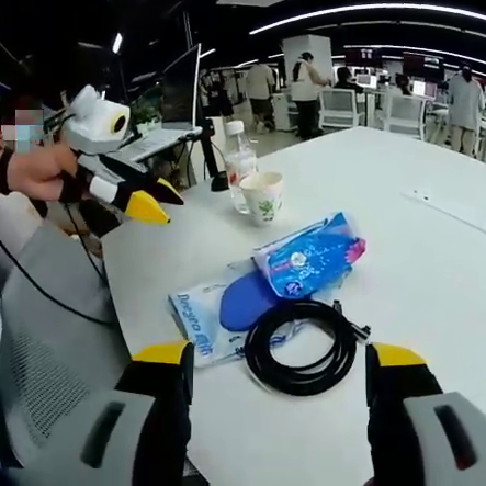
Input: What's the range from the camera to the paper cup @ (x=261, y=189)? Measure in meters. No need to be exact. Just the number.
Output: 0.36
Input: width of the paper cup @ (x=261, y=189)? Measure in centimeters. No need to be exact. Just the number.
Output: 6
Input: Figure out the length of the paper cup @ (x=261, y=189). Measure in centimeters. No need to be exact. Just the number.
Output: 9
